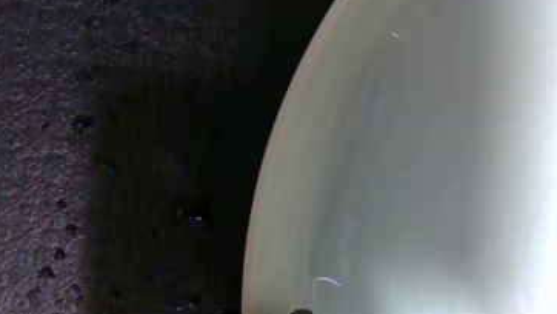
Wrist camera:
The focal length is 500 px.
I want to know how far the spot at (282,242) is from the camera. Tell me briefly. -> Approximately 10cm.
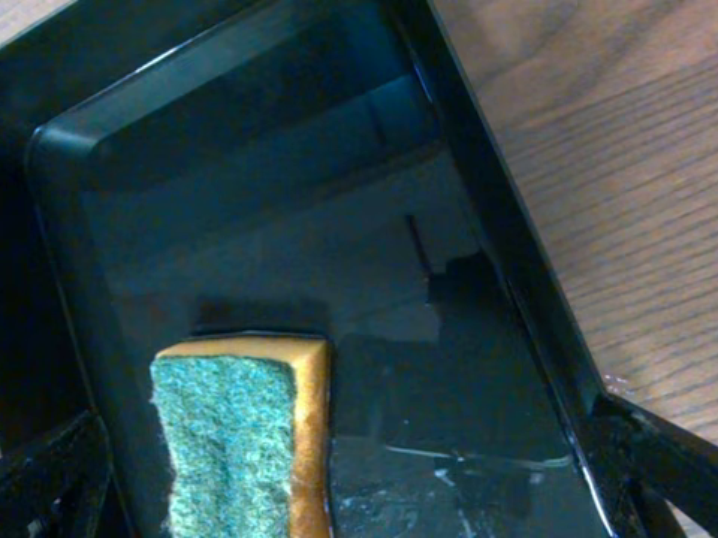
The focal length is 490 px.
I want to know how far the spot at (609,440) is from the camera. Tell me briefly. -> Approximately 8cm.
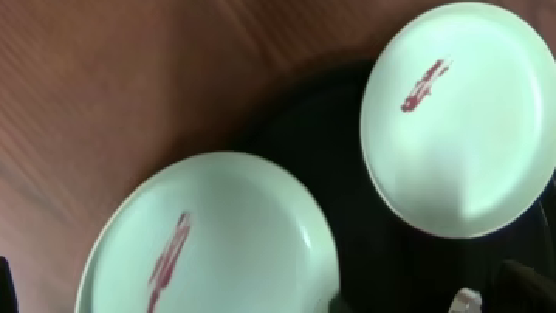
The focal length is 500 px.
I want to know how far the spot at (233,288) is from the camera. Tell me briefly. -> Approximately 35cm.
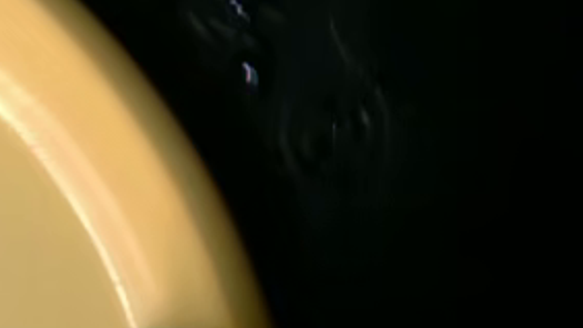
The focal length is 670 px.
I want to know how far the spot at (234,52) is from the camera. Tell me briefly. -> Approximately 10cm.
